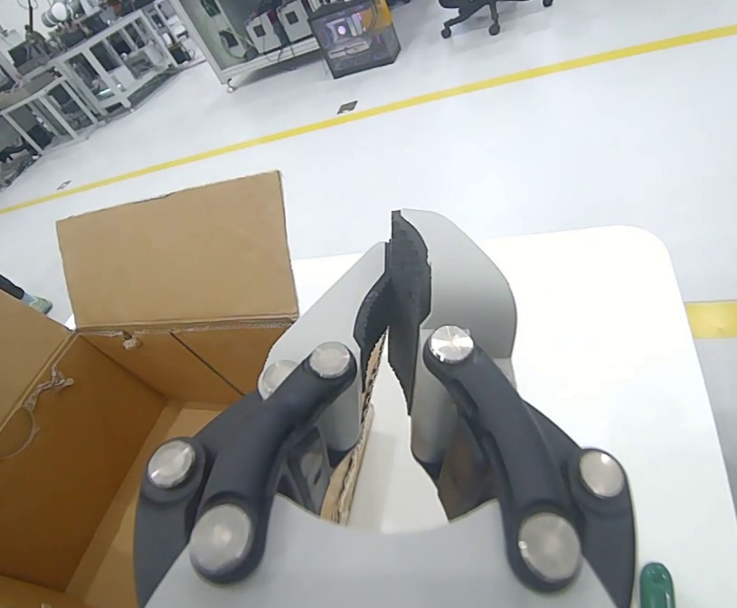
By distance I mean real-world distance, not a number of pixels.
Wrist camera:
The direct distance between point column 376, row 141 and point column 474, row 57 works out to 0.86 m.
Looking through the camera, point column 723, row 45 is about 1.54 m away.
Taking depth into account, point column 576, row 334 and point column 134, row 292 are 0.44 m apart.
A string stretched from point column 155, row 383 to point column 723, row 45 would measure 2.31 m.
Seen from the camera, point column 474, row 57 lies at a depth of 2.33 m.
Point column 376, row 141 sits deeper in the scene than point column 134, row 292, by 1.68 m.
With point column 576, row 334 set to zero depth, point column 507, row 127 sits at 1.34 m.
